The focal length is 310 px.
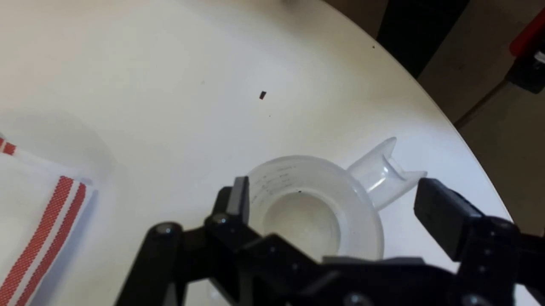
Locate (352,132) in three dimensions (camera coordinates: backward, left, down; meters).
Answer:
(-0.252, -0.065, -0.017)

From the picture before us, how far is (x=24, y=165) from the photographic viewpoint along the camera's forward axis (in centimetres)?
24.6

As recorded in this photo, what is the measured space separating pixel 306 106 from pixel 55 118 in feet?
0.803

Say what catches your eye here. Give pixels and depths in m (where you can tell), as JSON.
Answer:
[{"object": "handle", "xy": [379, 180], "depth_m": 0.228}, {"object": "jar", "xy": [307, 169]}]

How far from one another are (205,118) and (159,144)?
0.048m

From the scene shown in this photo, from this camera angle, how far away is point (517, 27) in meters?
0.975

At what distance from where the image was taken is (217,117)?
27.6 cm

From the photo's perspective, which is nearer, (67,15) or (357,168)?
(357,168)

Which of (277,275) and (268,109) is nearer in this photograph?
(277,275)

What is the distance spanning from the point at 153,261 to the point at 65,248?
0.235 meters

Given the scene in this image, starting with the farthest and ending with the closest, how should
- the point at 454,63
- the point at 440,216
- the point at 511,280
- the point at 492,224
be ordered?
the point at 454,63 > the point at 440,216 > the point at 492,224 > the point at 511,280

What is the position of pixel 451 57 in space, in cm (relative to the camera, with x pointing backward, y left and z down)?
(-99.4, -57.1, -30.7)

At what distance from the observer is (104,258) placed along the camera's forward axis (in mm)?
264

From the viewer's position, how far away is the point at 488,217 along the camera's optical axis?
12.1 centimetres

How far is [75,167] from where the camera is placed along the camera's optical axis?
0.950 feet

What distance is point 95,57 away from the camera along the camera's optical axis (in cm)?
31.3

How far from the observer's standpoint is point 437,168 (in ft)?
0.775

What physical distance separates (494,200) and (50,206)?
334mm
